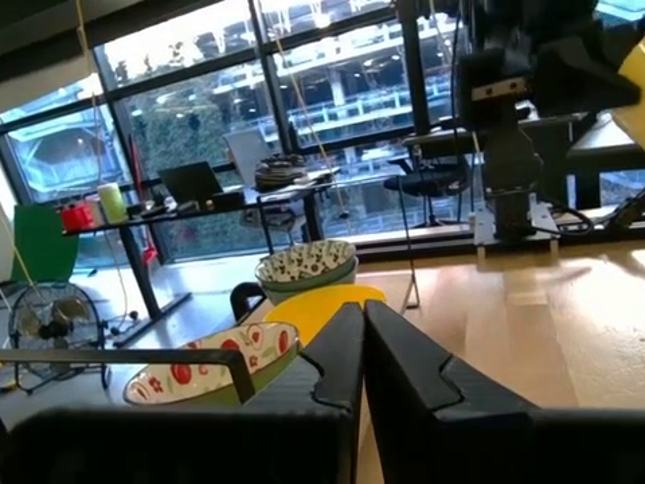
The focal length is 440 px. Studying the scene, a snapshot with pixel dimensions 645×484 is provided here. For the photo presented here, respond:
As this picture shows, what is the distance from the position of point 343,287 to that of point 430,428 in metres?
0.382

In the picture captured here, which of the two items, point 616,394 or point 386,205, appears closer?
point 616,394

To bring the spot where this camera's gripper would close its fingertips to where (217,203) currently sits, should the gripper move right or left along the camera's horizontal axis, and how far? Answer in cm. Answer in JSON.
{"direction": "left", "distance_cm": 58.0}

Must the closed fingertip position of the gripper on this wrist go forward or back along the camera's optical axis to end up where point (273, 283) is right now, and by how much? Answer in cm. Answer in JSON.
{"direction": "forward", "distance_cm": 37.6}

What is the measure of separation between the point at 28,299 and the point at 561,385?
3029 mm

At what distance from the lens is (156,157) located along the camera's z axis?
3.646 meters

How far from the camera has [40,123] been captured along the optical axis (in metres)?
3.703

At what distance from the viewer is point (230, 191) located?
2.416 metres

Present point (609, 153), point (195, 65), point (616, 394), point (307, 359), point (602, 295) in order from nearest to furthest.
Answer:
1. point (307, 359)
2. point (616, 394)
3. point (602, 295)
4. point (609, 153)
5. point (195, 65)

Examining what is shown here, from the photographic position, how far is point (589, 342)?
0.435 m

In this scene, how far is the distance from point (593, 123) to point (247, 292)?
1.168 m

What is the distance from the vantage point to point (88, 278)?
3.599 meters

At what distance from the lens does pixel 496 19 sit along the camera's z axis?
43.5 centimetres

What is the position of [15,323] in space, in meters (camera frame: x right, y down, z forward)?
(-1.831, 0.485, 2.565)

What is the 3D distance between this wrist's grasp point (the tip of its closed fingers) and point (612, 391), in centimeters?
36.4

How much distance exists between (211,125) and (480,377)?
12.026ft

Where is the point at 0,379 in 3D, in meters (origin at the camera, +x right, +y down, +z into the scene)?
(-2.078, 0.889, 2.770)

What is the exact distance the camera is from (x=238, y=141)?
312.4 centimetres

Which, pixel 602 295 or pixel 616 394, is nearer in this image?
pixel 616 394

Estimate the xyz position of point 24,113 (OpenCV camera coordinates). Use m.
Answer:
(-2.509, -1.081, 3.639)

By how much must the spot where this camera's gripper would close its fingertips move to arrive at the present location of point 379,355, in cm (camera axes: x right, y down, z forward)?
(0.0, 0.2, -2.7)

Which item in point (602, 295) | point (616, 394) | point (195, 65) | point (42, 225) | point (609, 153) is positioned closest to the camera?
point (616, 394)

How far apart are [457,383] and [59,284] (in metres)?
3.249

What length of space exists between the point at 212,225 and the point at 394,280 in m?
3.157

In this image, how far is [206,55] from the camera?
3.333m

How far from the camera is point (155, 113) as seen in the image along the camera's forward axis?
3543 mm

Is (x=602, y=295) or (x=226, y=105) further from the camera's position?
(x=226, y=105)
